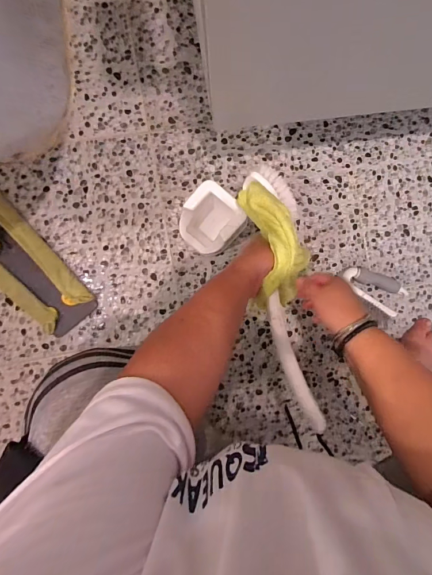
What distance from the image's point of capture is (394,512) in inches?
8.65

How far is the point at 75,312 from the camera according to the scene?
2.332 feet

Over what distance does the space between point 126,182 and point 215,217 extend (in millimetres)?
188

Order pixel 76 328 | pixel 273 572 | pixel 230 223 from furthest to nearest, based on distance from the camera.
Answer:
pixel 76 328
pixel 230 223
pixel 273 572

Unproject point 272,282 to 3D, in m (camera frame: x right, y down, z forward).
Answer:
(0.079, -0.012, 0.438)

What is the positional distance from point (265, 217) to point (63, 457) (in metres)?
0.339

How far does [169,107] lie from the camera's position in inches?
25.86

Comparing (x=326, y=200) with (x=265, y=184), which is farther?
(x=326, y=200)

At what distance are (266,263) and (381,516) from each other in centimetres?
28.6

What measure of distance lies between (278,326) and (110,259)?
0.393 m

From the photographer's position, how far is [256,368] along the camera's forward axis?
71.4cm

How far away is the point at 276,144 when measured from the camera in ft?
2.150

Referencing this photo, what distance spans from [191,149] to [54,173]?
260 millimetres

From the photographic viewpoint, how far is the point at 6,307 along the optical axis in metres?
0.722

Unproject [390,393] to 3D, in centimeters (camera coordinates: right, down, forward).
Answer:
(17.3, 9.9, 32.2)

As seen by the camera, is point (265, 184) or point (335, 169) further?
point (335, 169)

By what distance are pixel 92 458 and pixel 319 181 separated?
0.604 m

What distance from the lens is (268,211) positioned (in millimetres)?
458

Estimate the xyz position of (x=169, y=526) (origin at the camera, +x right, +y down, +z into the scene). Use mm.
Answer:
(-21, 132, 223)

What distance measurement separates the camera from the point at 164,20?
0.635 m

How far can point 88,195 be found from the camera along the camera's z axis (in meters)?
0.686

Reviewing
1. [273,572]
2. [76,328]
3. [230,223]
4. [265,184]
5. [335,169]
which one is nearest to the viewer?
[273,572]
